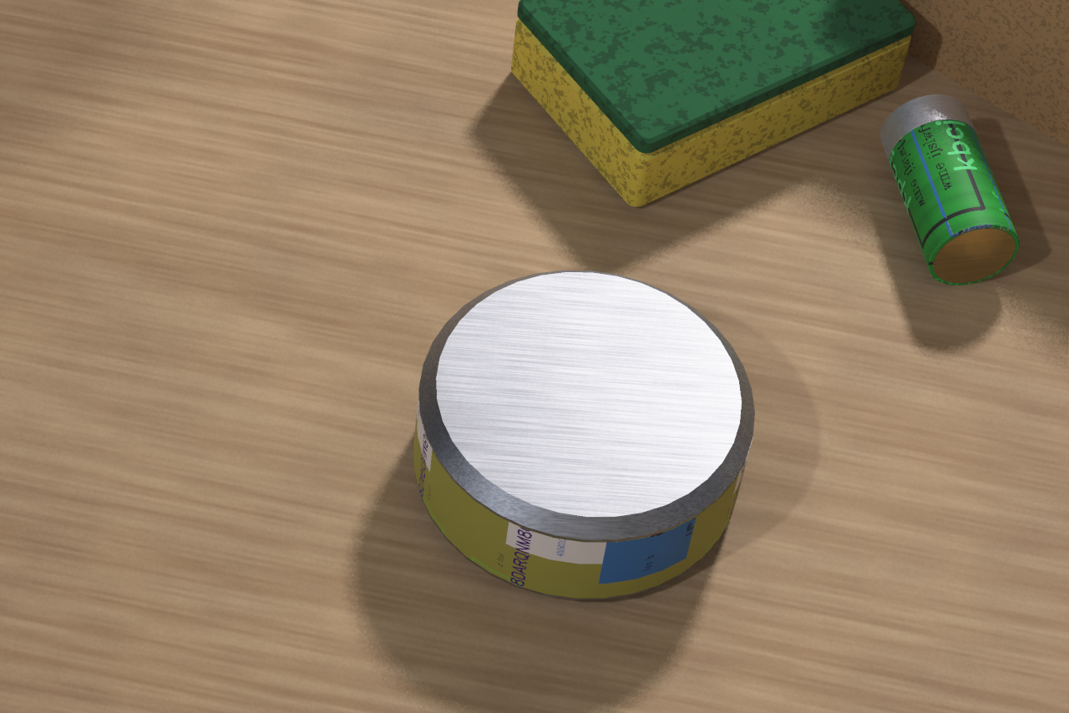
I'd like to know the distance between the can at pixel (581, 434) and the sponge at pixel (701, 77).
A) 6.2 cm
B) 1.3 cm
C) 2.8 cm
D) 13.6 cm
D) 13.6 cm
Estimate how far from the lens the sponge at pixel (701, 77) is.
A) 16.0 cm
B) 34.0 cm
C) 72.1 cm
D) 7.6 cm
C) 72.1 cm
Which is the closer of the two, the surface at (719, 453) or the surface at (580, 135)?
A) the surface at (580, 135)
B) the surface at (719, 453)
B) the surface at (719, 453)
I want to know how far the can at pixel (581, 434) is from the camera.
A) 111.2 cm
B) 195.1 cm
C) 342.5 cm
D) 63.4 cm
D) 63.4 cm
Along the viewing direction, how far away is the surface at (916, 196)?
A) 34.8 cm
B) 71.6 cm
B) 71.6 cm
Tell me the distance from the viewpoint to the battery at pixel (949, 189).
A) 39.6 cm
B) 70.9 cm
B) 70.9 cm
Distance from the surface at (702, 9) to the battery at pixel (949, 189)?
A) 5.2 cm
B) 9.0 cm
B) 9.0 cm
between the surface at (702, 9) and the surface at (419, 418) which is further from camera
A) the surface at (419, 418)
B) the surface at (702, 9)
B) the surface at (702, 9)
